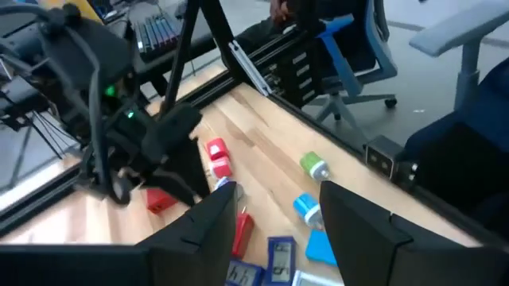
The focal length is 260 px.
the red block located at (216, 146) measured width = 37 mm
sensor-to-red charger located at (244, 219) distance = 360 mm
straight-line distance the red charger located at (244, 219) to the red block located at (216, 146) = 168 mm
